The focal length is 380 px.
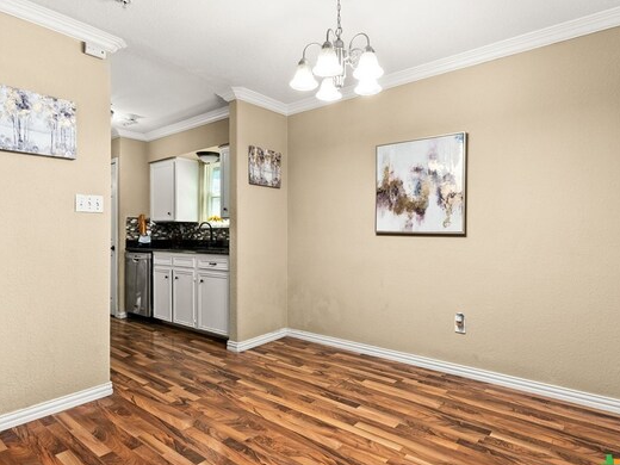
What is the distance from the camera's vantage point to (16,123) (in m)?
2.22

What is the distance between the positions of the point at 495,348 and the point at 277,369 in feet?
5.45

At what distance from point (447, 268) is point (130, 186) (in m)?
4.13

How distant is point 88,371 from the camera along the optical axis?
8.33 feet

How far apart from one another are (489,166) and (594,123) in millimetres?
652

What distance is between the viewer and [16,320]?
2.23m

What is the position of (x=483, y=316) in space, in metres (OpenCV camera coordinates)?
(1.27, 0.62, 2.76)

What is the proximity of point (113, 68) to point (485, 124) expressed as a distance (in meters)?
2.98

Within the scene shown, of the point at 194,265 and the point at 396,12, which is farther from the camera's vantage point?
the point at 194,265

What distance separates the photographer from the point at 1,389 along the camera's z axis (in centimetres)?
218

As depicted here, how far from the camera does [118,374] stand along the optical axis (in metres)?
2.97

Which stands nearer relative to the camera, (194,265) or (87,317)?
(87,317)

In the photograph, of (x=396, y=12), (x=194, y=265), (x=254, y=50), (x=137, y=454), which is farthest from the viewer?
(x=194, y=265)

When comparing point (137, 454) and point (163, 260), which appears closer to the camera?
point (137, 454)

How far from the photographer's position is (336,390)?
264 centimetres

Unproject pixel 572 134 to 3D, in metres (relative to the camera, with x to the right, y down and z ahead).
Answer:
(1.69, -0.63, 2.39)

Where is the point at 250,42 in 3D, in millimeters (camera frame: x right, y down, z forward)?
(-409, -1329, 2691)

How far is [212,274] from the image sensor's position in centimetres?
390

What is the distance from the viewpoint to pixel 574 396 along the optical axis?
2375 millimetres

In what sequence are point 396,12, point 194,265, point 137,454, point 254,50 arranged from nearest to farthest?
point 137,454
point 396,12
point 254,50
point 194,265

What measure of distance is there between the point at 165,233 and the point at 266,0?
13.1ft

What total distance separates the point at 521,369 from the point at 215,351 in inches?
100

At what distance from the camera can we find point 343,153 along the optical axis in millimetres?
3567
